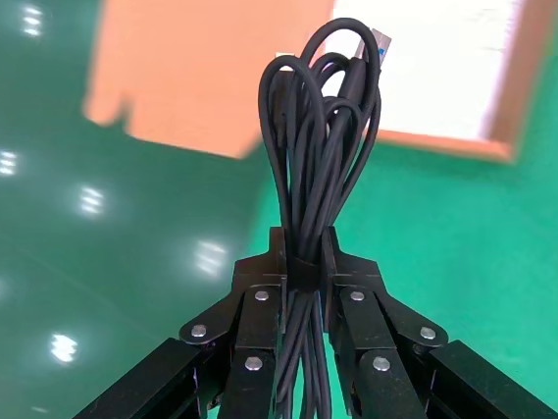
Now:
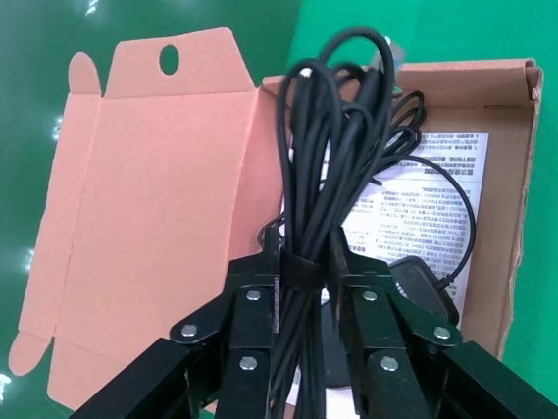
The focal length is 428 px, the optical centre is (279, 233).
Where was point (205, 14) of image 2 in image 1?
out of view
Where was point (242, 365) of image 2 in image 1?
on the gripper
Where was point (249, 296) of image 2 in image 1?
on the gripper
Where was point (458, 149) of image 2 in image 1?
out of view
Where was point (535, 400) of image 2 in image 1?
on the gripper
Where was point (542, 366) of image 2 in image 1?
out of view
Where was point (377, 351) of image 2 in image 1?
on the gripper
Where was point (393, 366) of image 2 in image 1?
on the gripper
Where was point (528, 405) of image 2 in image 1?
on the gripper
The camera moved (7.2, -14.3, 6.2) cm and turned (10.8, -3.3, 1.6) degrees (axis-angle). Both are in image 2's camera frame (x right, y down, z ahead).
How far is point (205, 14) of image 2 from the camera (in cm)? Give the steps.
In image 1: out of view, so can't triangulate
Depth ≈ 38.7 cm
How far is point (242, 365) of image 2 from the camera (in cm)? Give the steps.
In image 1: it moves with the camera, so can't triangulate
Depth ≈ 9.5 cm
